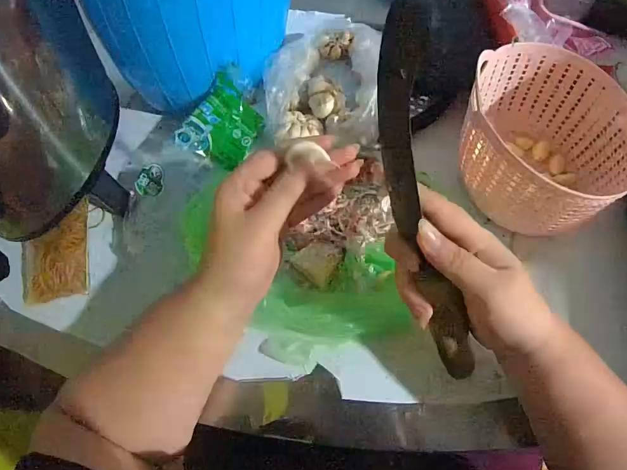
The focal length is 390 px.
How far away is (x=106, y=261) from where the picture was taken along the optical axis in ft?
1.218

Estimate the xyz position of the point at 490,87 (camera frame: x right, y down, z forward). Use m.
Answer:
(0.180, -0.156, 0.357)

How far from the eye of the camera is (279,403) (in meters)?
0.321

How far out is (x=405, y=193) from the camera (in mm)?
227

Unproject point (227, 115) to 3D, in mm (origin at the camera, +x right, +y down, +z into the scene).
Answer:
(-96, -124, 398)

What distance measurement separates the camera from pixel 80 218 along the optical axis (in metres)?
0.381

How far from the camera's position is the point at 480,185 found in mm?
336

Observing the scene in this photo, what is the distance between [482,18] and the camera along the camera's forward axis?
0.400 meters

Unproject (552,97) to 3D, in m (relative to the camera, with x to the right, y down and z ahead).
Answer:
(0.264, -0.156, 0.360)

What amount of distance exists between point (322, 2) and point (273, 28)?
0.222 metres

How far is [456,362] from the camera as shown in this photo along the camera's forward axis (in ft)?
0.920

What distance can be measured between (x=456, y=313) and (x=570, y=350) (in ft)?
0.293

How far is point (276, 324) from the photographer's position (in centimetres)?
35.1

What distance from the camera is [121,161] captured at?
0.431 meters
